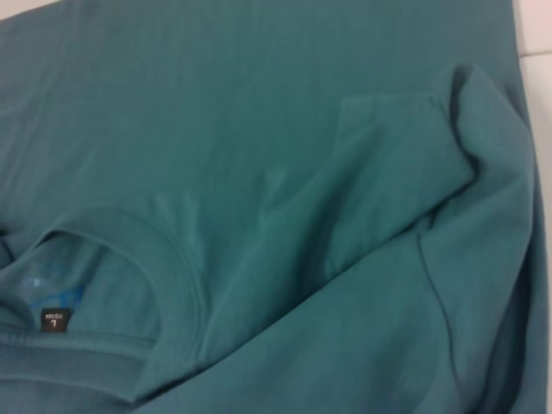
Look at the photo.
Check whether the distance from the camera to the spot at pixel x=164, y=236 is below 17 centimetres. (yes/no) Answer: No.
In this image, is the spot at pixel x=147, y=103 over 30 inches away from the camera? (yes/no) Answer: No.
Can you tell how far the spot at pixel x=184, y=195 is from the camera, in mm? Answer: Approximately 311 millimetres.
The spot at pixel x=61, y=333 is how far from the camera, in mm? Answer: Approximately 290 millimetres.
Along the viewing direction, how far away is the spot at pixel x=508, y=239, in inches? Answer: The depth is 8.9 inches.
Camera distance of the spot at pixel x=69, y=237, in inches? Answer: Roughly 12.9 inches.
